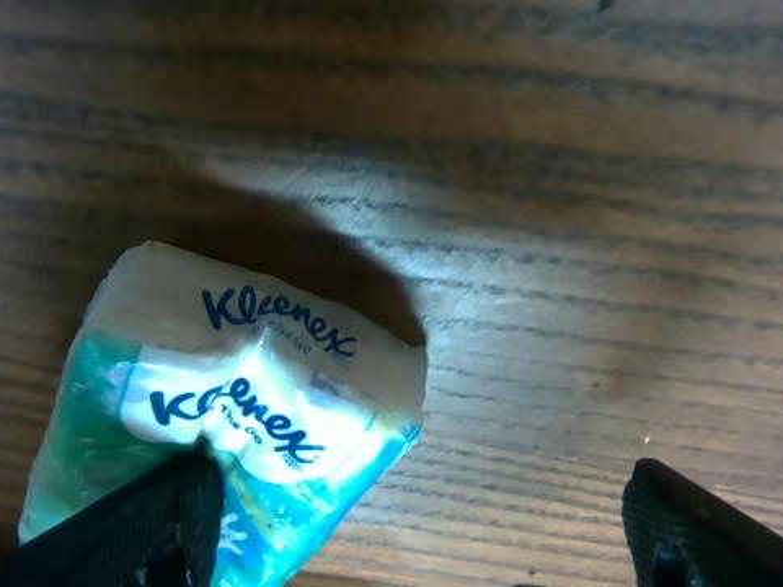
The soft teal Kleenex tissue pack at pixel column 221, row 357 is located 4.1 centimeters from the end effector's fingertips.
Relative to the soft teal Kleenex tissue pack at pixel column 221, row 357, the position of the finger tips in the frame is lower.
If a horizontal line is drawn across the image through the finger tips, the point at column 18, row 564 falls below it.
